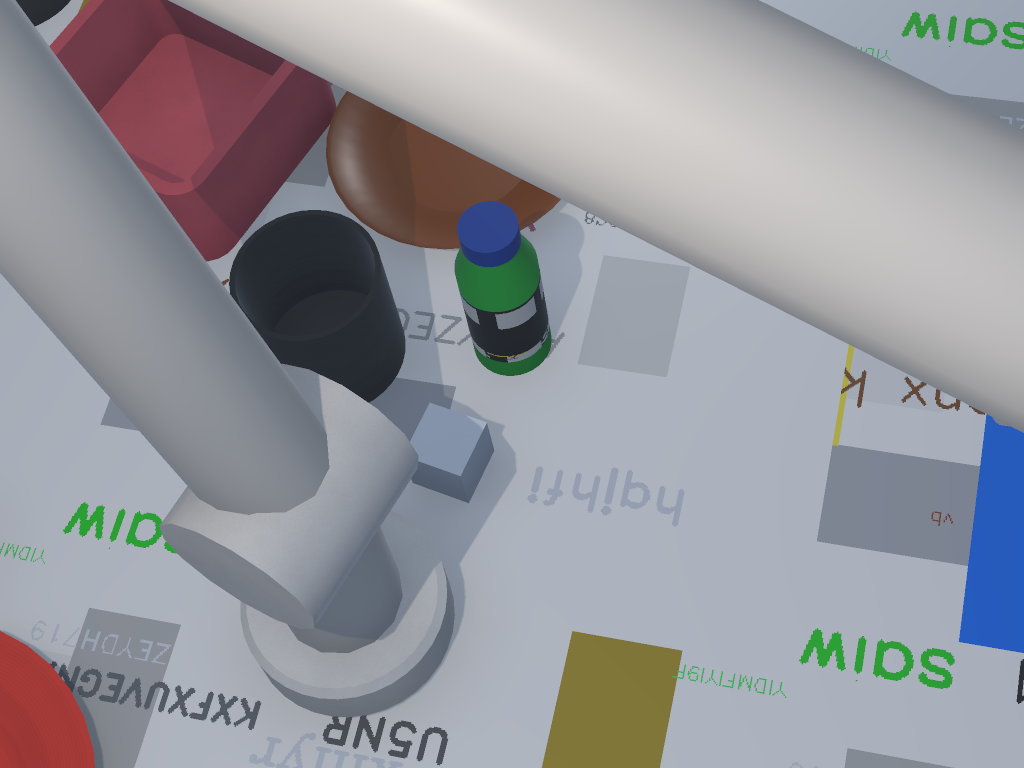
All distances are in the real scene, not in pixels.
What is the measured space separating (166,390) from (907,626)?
39.8 centimetres

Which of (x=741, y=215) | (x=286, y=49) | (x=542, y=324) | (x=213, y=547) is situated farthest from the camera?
(x=542, y=324)

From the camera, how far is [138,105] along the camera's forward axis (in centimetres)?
107.8

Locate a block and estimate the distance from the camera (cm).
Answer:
[451,452], 91.2 cm

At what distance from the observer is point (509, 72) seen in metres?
0.388

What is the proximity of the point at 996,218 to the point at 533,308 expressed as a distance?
55.1 centimetres

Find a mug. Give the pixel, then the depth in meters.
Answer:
(318,293), 1.000 meters

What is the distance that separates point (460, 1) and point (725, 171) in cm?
6.7

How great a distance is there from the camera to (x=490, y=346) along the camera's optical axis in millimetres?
942

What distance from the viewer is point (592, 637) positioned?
2.925ft

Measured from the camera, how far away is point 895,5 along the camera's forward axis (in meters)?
1.056

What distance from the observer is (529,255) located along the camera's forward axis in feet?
2.948

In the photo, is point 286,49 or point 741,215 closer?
point 741,215

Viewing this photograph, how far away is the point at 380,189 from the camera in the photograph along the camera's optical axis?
1022 mm

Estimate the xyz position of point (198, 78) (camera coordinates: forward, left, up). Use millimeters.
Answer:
(1083, 187, 182)

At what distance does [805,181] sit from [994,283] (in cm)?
4.4

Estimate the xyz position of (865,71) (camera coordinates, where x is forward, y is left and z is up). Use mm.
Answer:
(389, -76, 67)

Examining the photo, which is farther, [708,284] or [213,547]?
[708,284]

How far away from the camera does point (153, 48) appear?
1098mm
